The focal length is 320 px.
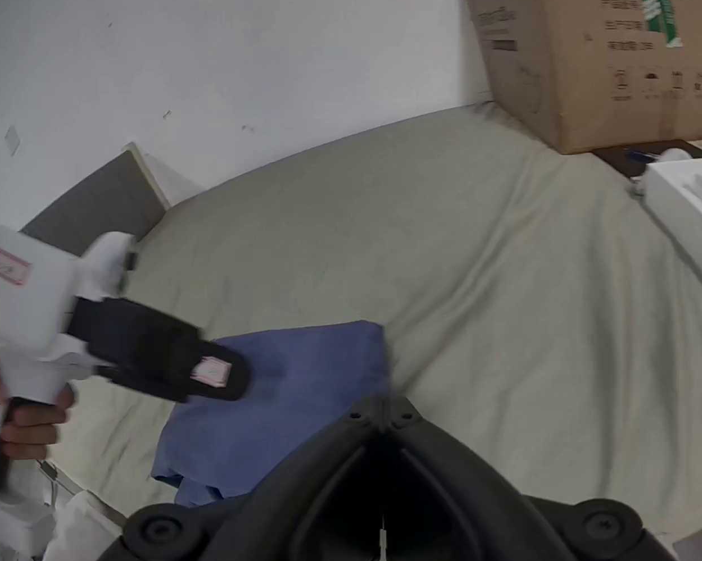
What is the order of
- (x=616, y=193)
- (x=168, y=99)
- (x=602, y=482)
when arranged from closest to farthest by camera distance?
(x=602, y=482)
(x=616, y=193)
(x=168, y=99)

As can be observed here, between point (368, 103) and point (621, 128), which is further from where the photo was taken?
point (368, 103)

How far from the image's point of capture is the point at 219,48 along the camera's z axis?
94.3cm

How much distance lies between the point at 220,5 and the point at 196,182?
0.79m

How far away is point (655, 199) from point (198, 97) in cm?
145.6

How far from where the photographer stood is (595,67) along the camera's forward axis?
0.38 m

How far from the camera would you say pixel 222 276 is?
1.920 ft

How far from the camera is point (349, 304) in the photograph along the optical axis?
15.62 inches

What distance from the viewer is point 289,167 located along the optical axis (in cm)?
103.5

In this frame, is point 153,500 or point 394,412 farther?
point 153,500

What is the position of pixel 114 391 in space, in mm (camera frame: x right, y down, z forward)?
(-400, 190, 428)

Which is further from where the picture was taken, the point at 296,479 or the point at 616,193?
the point at 616,193

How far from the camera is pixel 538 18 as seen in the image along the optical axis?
37.5 centimetres

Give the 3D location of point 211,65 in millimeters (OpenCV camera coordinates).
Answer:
(-567, -821, 990)

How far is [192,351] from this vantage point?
0.19 meters

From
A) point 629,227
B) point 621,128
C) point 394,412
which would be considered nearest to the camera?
point 394,412

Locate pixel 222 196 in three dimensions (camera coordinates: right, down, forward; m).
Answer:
(-0.471, -0.298, 1.079)

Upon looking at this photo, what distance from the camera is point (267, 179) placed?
3.282ft

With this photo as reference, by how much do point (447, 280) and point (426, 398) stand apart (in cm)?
15.3

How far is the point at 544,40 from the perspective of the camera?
394mm

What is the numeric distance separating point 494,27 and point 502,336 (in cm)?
84.1

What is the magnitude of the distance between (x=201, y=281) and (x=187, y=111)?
96.2cm

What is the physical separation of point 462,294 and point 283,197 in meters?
0.59
